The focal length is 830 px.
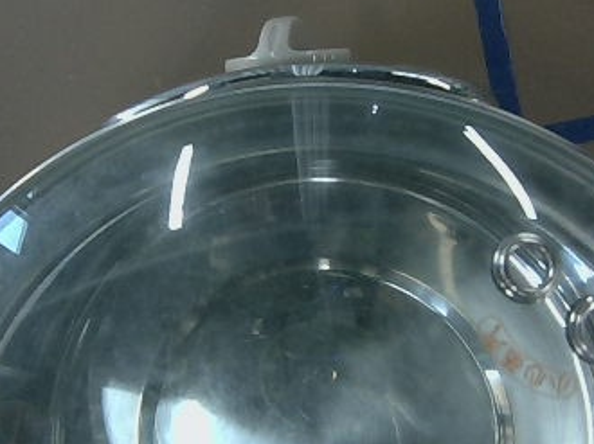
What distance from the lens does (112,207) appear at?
0.21 metres

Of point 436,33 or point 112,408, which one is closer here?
point 112,408

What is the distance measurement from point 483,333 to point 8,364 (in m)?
0.16

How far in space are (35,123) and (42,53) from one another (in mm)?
29

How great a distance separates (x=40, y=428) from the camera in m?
0.26

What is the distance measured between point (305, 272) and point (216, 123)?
3.71 inches

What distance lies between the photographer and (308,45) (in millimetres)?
334

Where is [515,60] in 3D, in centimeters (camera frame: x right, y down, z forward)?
(8.7, -6.4, 33.0)

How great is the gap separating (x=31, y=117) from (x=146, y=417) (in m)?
0.13

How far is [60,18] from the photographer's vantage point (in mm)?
337

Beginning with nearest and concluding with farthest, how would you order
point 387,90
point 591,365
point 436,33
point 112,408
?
point 387,90, point 591,365, point 112,408, point 436,33

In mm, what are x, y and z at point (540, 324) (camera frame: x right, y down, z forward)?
(80, 34, 274)

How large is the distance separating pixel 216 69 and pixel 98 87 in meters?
0.05

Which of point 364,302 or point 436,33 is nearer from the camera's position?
point 364,302

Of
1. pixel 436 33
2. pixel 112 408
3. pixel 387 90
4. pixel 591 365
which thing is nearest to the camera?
pixel 387 90

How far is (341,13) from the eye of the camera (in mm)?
332

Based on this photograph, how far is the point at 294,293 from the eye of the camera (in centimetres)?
29.5

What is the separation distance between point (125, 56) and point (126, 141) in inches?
5.49

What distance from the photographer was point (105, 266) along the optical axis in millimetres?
244

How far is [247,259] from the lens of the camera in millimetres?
286

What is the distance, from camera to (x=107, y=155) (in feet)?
0.69

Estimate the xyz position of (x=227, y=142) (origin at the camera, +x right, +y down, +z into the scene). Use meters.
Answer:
(-0.018, -0.020, 0.213)

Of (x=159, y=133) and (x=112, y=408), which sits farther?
(x=112, y=408)
